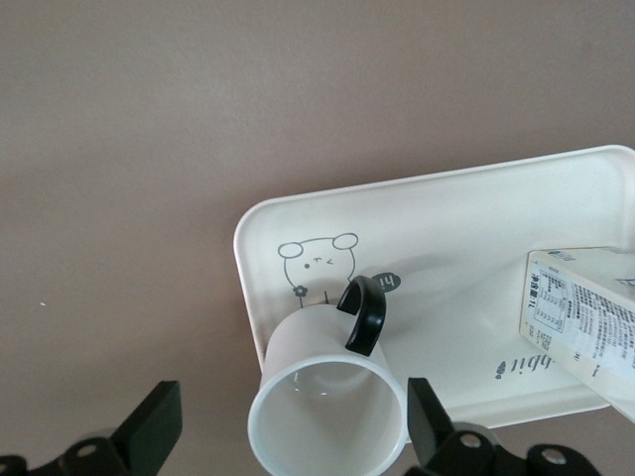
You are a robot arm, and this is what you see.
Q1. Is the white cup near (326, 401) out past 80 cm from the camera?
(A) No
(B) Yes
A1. (A) No

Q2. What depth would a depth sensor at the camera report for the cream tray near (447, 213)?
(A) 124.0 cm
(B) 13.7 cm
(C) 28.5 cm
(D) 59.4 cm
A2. (C) 28.5 cm

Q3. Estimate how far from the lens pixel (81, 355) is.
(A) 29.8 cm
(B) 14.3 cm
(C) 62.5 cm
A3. (A) 29.8 cm

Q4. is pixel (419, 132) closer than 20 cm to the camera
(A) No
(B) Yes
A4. (A) No

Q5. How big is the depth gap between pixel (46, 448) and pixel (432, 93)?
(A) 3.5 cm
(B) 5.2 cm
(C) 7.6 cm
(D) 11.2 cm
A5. (B) 5.2 cm

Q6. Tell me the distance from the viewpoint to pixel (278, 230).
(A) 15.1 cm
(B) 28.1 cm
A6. (B) 28.1 cm

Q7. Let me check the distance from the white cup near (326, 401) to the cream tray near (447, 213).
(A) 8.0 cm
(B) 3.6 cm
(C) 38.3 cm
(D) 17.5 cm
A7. (D) 17.5 cm

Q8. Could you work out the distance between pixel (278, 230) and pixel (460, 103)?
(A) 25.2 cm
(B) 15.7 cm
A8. (B) 15.7 cm

